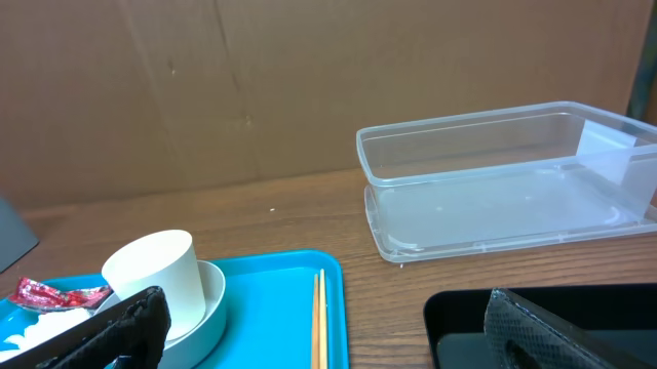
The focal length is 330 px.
[request] is the gripper right of the small white cup
[reply] Yes.
[request] What horizontal-and-vertical displacement aligns the gripper with the black tray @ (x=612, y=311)?
[reply] Roughly 22.1 cm right and 12.5 cm down.
[request] Lateral offset, tool tip to the red wrapper?
[reply] Looks like 32.2 cm left.
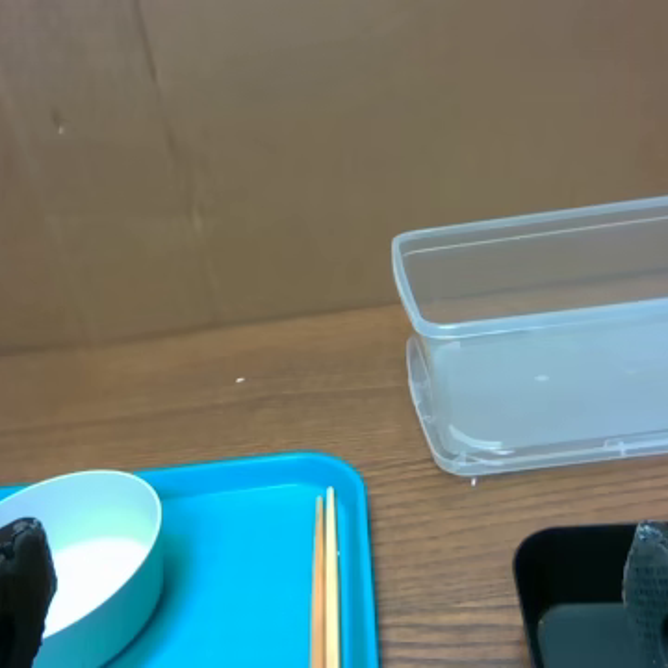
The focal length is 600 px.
[request] is the gripper right of the bowl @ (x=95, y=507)
[reply] Yes.
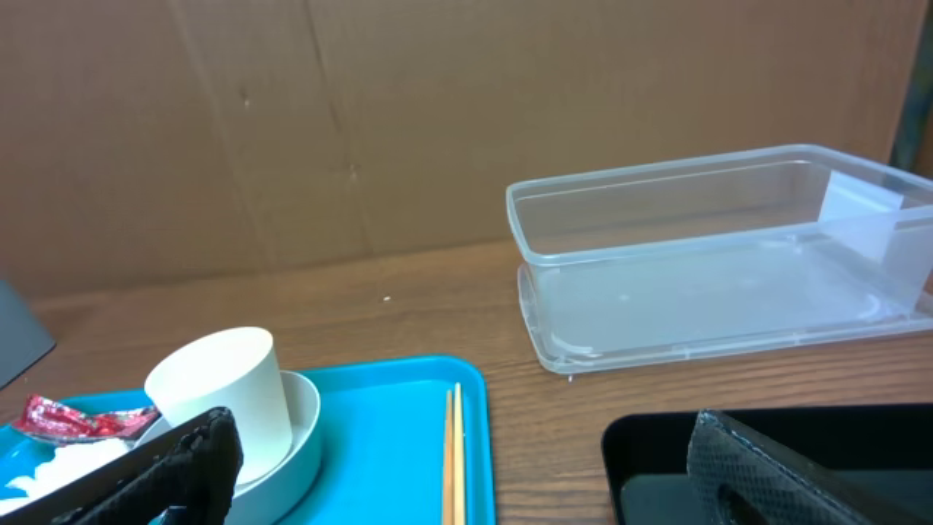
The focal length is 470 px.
[request] is the gripper right of the black tray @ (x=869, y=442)
[reply] No.
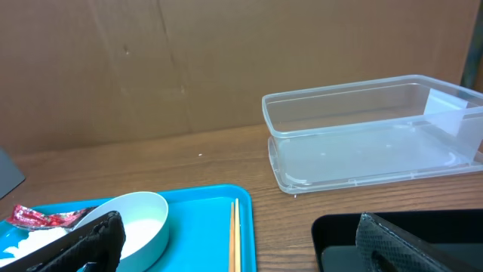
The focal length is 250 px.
[request] is the gripper right of the black tray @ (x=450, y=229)
[reply] No.
